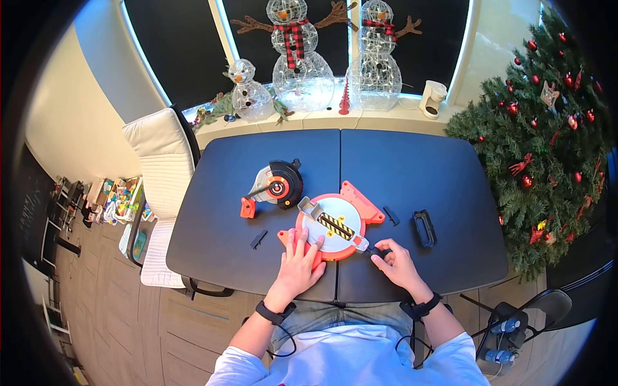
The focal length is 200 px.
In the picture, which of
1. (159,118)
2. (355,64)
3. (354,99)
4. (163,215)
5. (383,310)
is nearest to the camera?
(383,310)

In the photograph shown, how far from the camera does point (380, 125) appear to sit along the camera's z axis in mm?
1298

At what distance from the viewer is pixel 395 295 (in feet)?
1.414

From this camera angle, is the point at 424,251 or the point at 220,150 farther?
the point at 220,150

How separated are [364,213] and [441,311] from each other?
1.039 feet

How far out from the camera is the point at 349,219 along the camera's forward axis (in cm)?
49.9

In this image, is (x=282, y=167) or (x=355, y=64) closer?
(x=282, y=167)

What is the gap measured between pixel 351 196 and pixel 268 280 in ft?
1.049

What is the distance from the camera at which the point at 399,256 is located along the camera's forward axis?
0.405 meters

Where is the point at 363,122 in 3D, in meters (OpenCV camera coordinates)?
(0.319, -0.524, 1.305)

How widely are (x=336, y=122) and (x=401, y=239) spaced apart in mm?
1043

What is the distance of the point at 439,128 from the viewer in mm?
1059

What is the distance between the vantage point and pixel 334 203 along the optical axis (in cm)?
52.3

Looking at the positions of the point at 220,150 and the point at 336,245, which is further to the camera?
the point at 220,150

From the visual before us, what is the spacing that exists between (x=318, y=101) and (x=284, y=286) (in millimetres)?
1209

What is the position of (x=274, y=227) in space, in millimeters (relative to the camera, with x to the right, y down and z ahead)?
(-126, 88, 555)

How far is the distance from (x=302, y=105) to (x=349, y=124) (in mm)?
355

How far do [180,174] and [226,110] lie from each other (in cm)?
73.0

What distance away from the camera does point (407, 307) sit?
397mm

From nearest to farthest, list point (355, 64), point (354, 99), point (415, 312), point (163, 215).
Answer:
point (415, 312), point (163, 215), point (355, 64), point (354, 99)

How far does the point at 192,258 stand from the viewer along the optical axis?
1.684 ft

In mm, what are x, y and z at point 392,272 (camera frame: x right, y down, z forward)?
(167, 169, 401)

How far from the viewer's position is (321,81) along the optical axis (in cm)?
111.8
